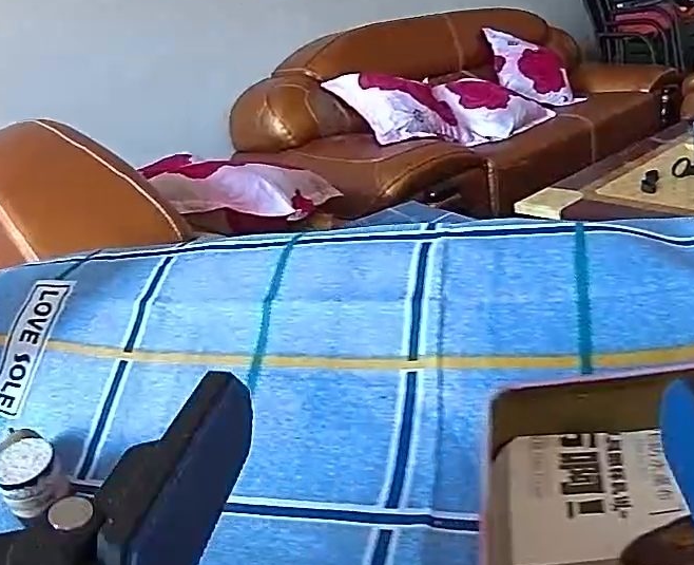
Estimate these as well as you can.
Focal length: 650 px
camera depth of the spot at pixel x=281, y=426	292 mm
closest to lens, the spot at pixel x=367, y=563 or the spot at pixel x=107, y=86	The spot at pixel x=367, y=563
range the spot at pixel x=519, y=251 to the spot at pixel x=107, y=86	2215 mm
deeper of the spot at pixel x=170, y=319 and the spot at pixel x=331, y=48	The spot at pixel x=331, y=48
